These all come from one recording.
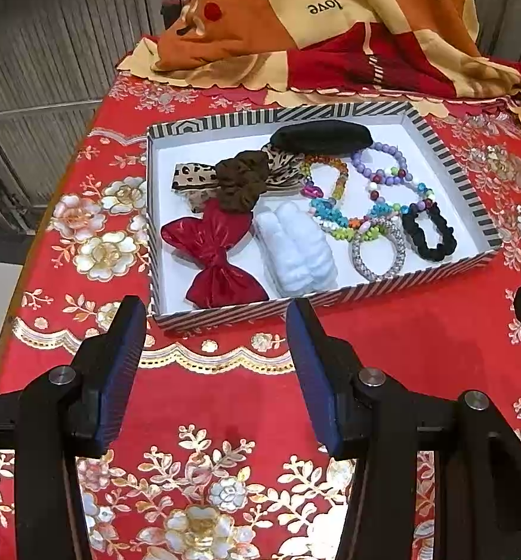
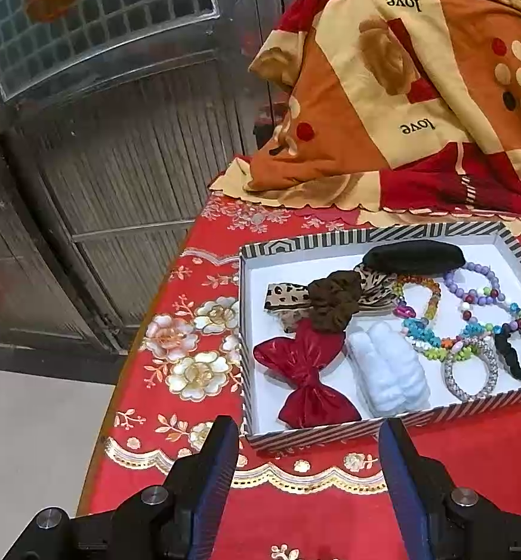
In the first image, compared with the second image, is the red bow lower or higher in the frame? Higher
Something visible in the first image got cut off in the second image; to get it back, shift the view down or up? Down
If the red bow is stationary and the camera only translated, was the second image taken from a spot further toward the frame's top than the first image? Yes
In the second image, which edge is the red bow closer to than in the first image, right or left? Right
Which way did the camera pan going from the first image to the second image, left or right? Left
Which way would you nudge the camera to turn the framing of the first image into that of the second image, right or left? Left
